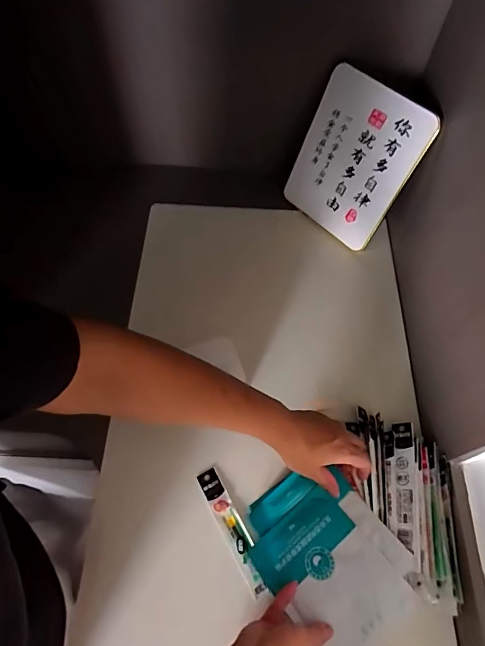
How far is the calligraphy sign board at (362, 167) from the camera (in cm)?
70.1
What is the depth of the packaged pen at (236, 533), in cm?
53.6
